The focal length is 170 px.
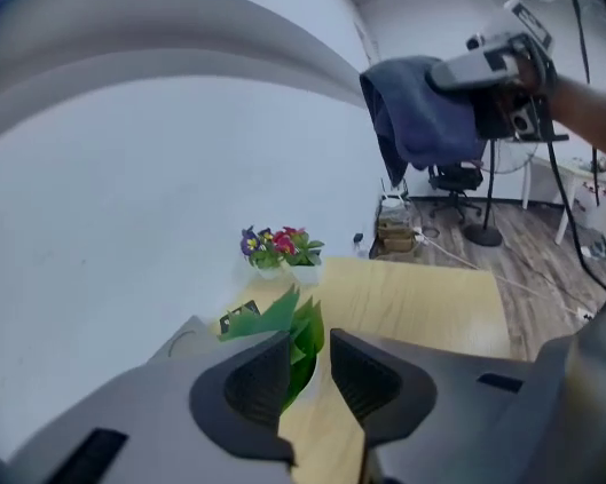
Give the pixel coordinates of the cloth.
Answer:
(417, 117)

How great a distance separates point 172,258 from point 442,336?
22.12 inches

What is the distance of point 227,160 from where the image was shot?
1.398ft

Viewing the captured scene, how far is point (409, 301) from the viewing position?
1.015ft

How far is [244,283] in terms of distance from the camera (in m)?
0.500

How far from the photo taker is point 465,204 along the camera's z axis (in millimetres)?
1637

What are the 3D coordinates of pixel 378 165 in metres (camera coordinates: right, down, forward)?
(0.833, -0.859, 1.738)

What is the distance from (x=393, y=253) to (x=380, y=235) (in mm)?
224

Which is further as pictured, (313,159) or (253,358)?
(313,159)

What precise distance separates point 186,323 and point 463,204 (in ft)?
8.890

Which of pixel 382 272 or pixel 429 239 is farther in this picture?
pixel 429 239

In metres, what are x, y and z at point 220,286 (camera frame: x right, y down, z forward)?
(-0.224, 0.120, 0.437)

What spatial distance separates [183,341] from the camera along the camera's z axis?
31.3 centimetres

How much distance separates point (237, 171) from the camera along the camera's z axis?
0.455 m

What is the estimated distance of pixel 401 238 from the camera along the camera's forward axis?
1497 mm

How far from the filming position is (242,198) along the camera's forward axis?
1.567 feet

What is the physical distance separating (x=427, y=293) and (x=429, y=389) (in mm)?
360

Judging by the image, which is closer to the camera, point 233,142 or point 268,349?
point 268,349
